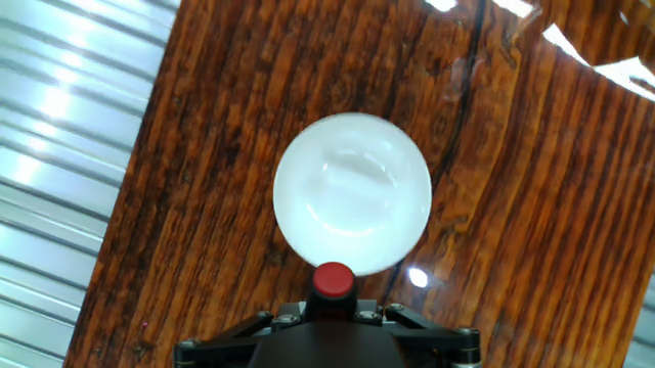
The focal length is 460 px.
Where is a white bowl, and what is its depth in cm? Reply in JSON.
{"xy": [353, 188], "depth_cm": 51.3}
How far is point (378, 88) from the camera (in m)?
0.525
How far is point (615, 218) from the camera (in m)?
0.540
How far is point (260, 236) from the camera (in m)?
0.519
